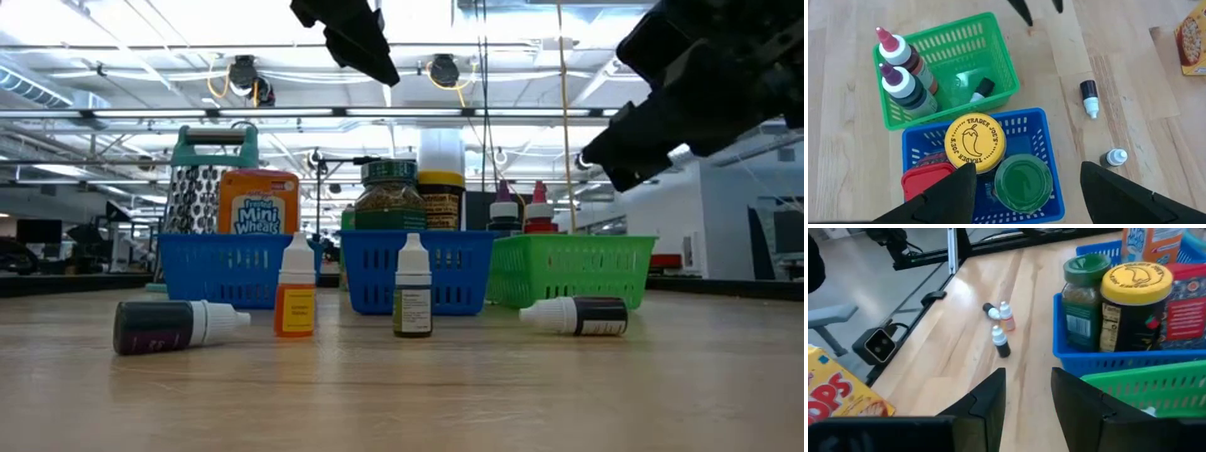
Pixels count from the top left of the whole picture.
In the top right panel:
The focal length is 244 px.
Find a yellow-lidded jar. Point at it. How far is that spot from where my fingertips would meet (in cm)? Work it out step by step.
Where the fingertips would meet: at (1026, 170), depth ≈ 11.0 cm
Yellow-lidded jar: at (974, 137), depth ≈ 19.5 cm
Ahead = object depth − fingertip depth = 19.5 − 11.0 = 8.5 cm
Right of the fingertips ≈ -3.4 cm
Down from the fingertips ≈ -1.1 cm
Straight-line distance = √(ahead² + right² + down²) = √(8.5² + (-3.4)² + (-1.1)²) = 9.2 cm
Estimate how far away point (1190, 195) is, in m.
0.277
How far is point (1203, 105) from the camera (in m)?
0.306
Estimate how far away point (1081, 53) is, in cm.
33.5
